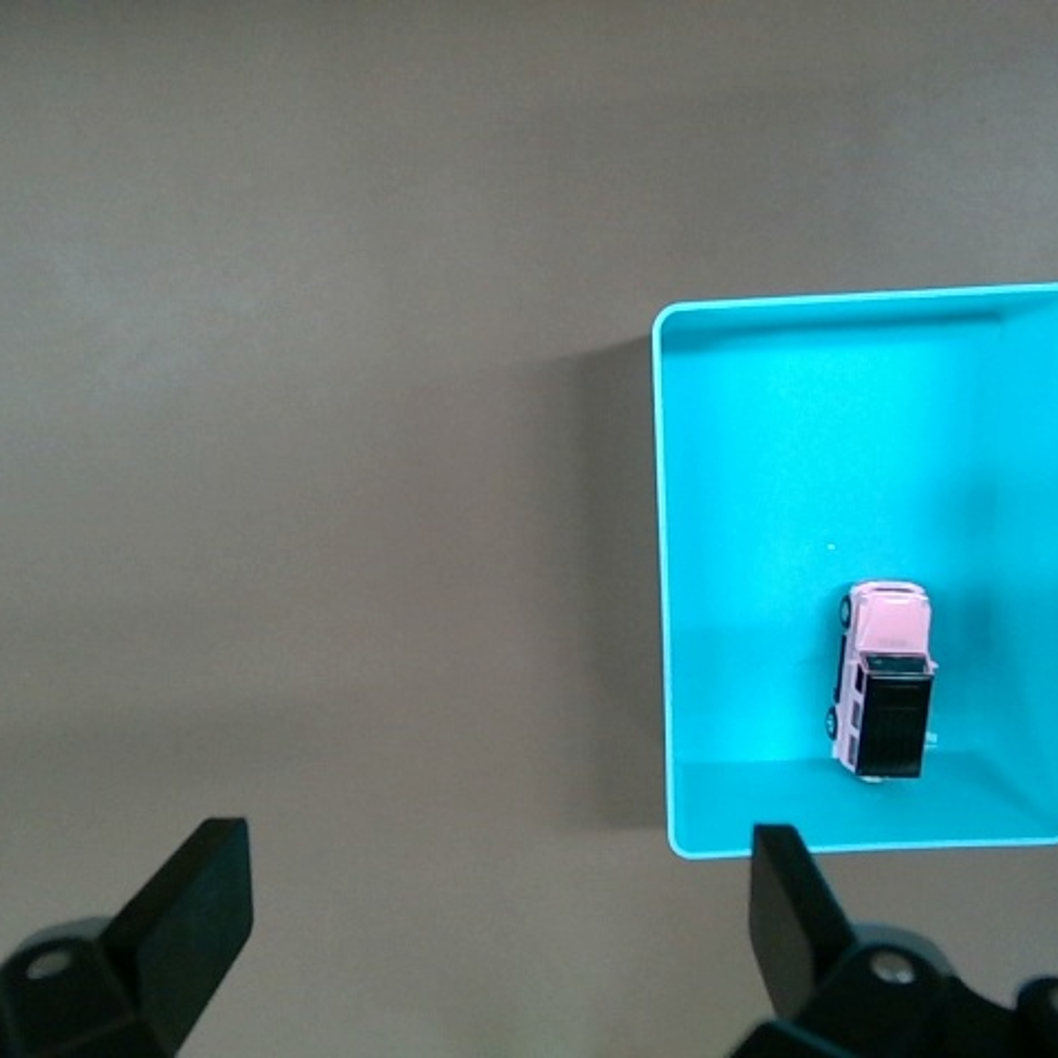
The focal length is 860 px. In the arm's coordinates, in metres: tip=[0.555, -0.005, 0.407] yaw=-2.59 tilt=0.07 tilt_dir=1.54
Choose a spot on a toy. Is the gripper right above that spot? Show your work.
Toy: at (876, 721)
Spot straight below the gripper: (566, 515)
Gap right in the picture: about 0.198 m
Gap up in the picture: about -0.130 m
Picture right, in the arm's axes = (cos(yaw), sin(yaw)) = (cos(-2.59), sin(-2.59)) = (-0.852, -0.524)
Picture up, in the arm's axes = (-sin(yaw), cos(yaw)) = (0.524, -0.852)
Move = gap right * picture right + gap up * picture up = 0.198 * (-0.852, -0.524) + (-0.130) * (0.524, -0.852) = (-0.237, 0.007) m
New position = tip + move = (0.555, -0.005) + (-0.237, 0.007) = (0.318, 0.002) m
Distance to move = sqrt((-0.237)^2 + 0.007^2) = 0.237 m
Lined up (within 0.02 m)? 0.237 >= 0.02, so no
